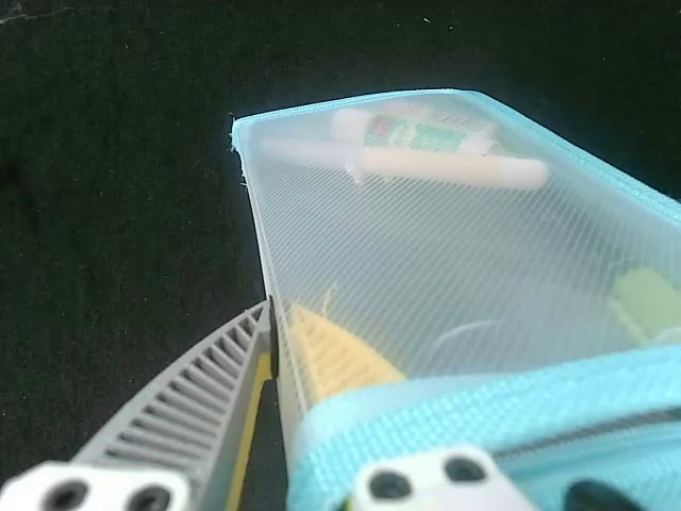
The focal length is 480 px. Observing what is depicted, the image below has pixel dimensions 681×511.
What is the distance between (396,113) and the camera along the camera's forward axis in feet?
0.688

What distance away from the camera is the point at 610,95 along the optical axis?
0.248 metres

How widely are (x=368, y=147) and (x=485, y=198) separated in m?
0.052

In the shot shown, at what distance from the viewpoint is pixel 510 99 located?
0.250 meters

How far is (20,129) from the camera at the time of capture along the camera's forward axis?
23.9 centimetres

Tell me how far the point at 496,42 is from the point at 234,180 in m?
0.148

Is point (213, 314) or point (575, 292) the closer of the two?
point (575, 292)

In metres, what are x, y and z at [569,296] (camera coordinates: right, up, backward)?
(0.079, -0.016, -0.159)

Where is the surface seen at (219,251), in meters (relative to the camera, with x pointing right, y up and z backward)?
(-0.054, -0.002, -0.240)

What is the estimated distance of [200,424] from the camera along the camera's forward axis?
86 millimetres

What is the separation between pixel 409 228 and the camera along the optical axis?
0.587 ft

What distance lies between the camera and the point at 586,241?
0.171 metres

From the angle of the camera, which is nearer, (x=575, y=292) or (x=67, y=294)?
(x=575, y=292)

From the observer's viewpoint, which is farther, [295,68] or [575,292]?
[295,68]

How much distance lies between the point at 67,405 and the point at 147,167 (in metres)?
0.123

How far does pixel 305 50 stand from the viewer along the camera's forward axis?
24.0cm

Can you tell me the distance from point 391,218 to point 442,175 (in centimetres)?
3.1

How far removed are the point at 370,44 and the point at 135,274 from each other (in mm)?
162

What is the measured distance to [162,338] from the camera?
0.237 m

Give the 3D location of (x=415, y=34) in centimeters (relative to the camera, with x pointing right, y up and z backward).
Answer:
(4.3, 10.6, -24.2)

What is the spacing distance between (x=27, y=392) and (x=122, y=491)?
0.698 ft
